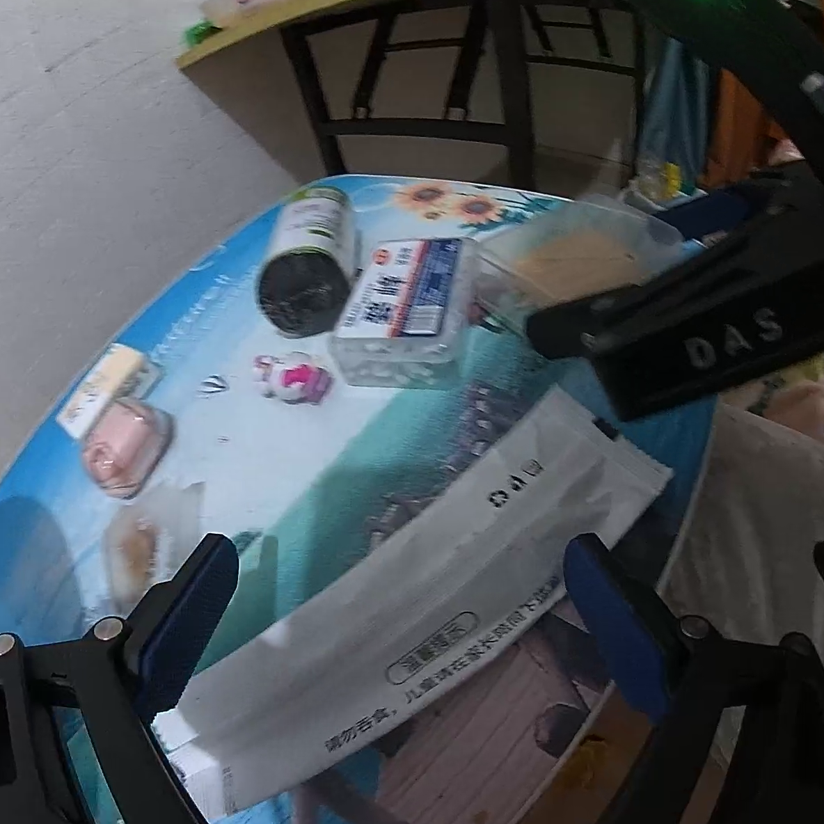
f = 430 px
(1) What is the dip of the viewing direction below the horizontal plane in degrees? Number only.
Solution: 51
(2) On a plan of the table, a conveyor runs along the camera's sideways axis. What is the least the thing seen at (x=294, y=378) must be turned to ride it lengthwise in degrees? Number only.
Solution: 33
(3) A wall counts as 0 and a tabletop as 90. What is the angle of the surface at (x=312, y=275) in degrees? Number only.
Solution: 6
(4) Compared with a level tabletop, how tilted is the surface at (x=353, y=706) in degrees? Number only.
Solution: 6
